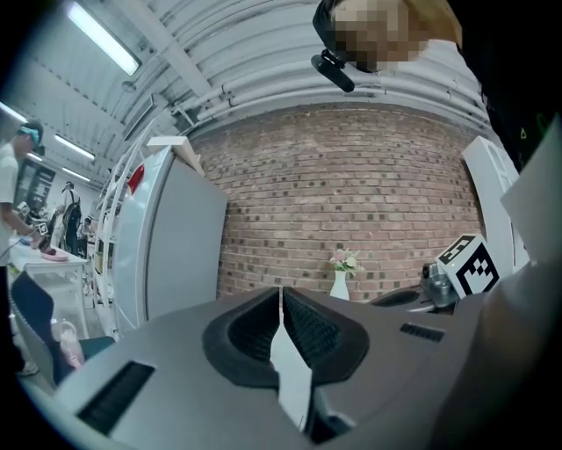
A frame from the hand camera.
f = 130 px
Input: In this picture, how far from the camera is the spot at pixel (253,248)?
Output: It's roughly 91.0 centimetres from the lens.
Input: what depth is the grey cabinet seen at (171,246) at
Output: The grey cabinet seen at (171,246) sits about 54.1 centimetres away.
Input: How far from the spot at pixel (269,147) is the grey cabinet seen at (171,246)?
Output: Around 106.3 centimetres, point to point.
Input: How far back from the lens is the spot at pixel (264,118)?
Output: 123.1 centimetres.
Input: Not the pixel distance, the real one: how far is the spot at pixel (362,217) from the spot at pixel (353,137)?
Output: ~69.0 centimetres
